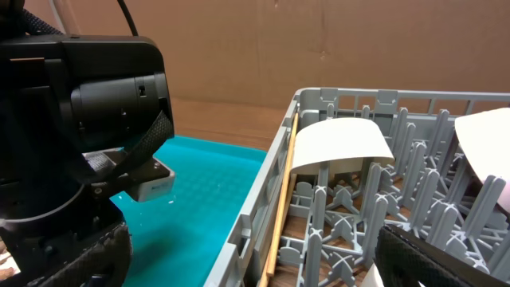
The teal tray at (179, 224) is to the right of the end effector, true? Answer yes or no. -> No
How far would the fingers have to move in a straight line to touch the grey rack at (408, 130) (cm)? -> 33.0 cm
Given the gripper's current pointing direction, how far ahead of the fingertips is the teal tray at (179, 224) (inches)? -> 7.3 in
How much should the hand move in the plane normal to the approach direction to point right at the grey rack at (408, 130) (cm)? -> Right: 20.7 cm and down: 5.7 cm
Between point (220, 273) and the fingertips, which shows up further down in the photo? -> Point (220, 273)
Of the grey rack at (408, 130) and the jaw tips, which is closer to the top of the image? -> The grey rack at (408, 130)
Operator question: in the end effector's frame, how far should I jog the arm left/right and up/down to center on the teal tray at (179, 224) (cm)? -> Left: 9.5 cm and down: 16.3 cm
